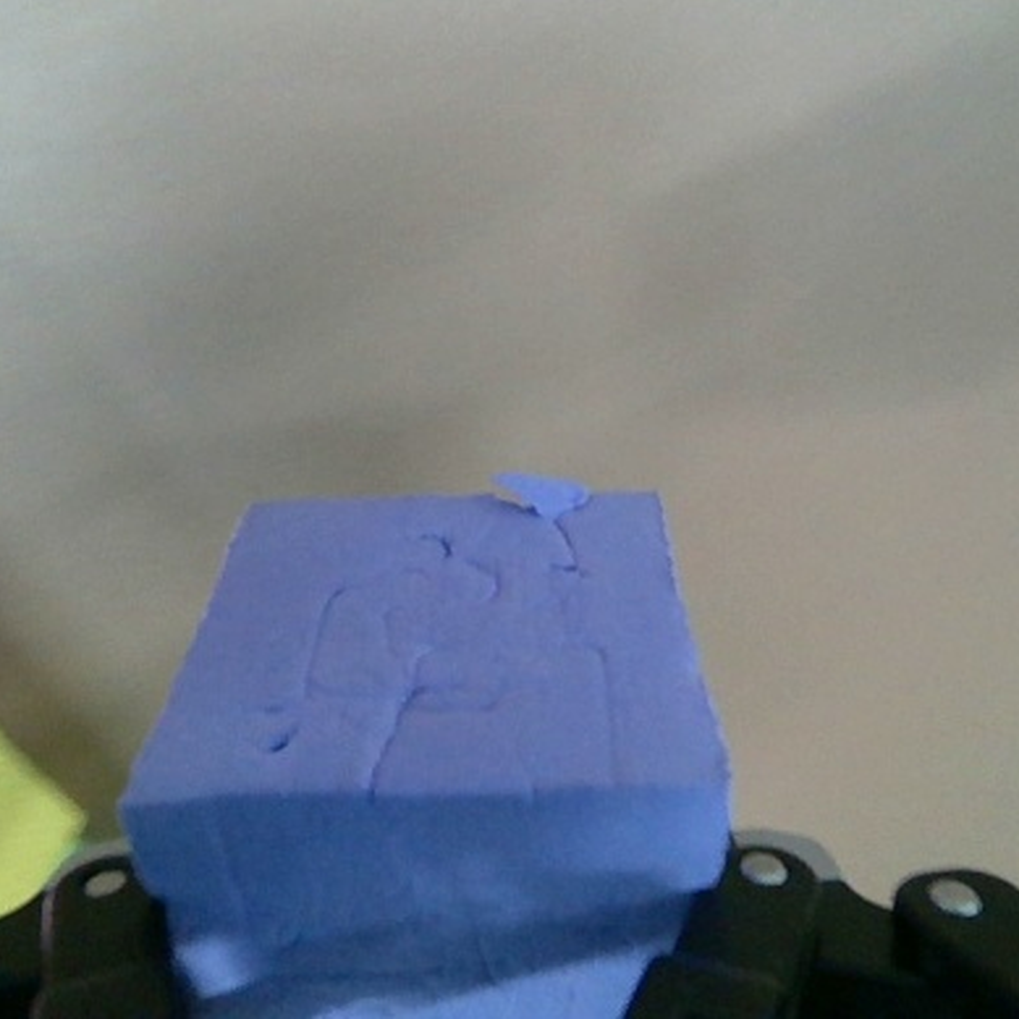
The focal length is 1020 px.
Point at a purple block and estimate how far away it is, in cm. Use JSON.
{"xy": [436, 750], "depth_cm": 10.3}
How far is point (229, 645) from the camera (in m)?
0.119
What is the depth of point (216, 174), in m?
0.242
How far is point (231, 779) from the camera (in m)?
0.101
